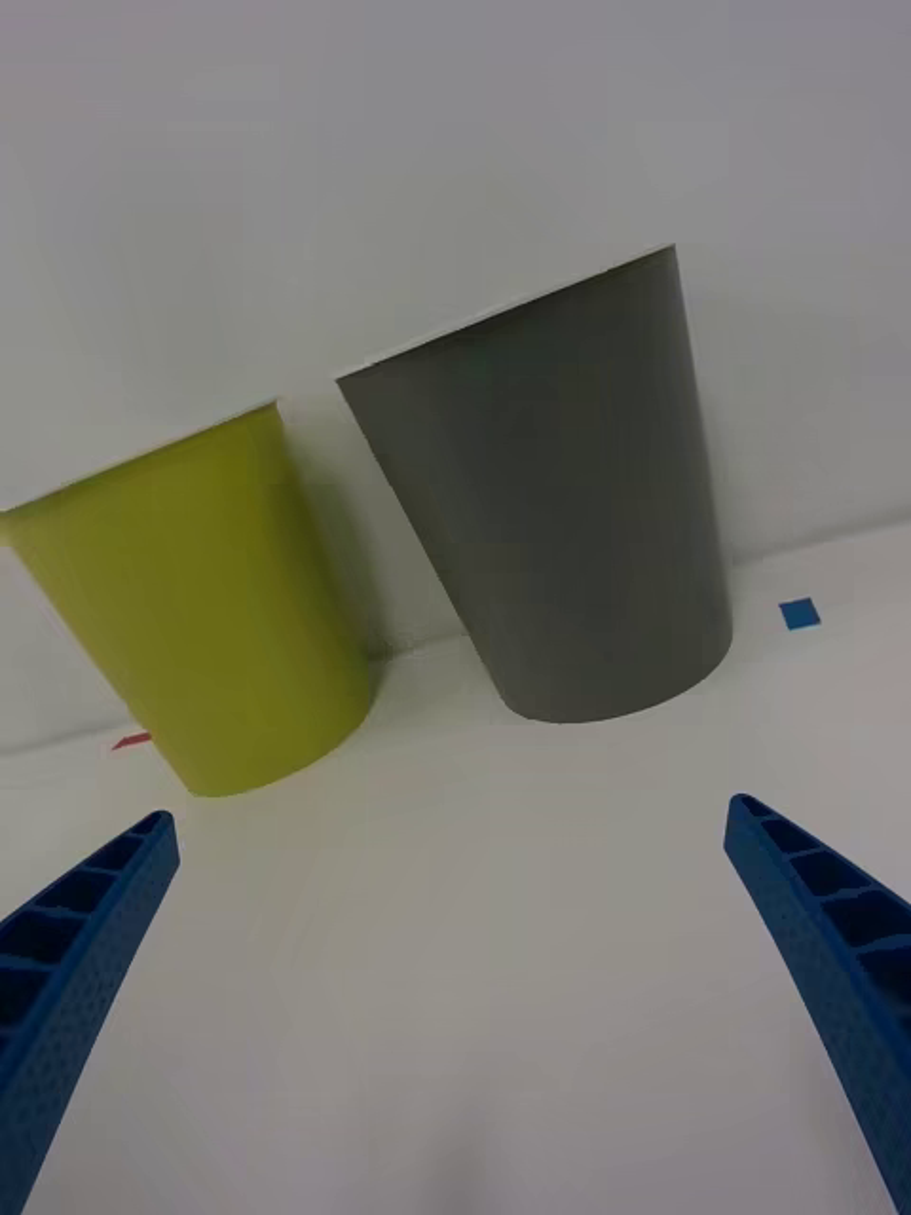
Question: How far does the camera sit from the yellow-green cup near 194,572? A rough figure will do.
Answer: 44 centimetres

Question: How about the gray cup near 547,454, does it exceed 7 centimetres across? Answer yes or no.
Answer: Yes

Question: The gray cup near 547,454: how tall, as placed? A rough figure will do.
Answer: 22 centimetres

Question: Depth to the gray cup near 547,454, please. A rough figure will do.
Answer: 36 centimetres

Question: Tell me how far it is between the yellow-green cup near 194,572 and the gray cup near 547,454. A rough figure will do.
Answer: 22 centimetres

